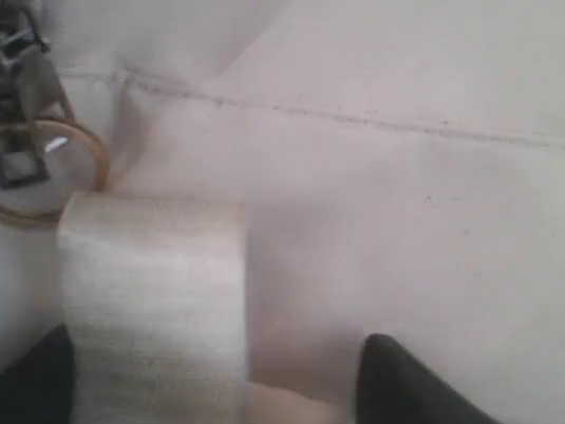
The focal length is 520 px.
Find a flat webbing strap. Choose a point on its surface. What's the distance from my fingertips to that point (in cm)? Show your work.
Where the fingertips would meet: pixel (224, 370), depth ≈ 12.0 cm
Flat webbing strap: pixel (155, 318), depth ≈ 10.7 cm
Ahead = object depth - fingertip depth = 10.7 - 12.0 = -1.3 cm
Right of the fingertips ≈ -1.4 cm
Down from the fingertips ≈ -1.4 cm
Distance = √(ahead² + right² + down²) = √((-1.3)² + (-1.4)² + (-1.4)²) = 2.4 cm
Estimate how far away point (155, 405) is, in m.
0.11
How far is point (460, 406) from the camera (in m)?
0.09
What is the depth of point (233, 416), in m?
0.11
